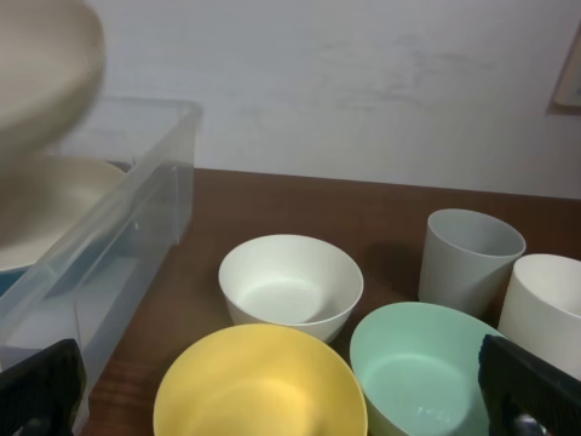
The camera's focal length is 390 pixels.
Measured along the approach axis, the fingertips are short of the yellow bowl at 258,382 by 0.133 m.
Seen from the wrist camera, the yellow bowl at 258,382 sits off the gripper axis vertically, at 0.152 m down.
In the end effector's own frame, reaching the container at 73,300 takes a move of 0.110 m to the left, 0.060 m down and 0.103 m forward.
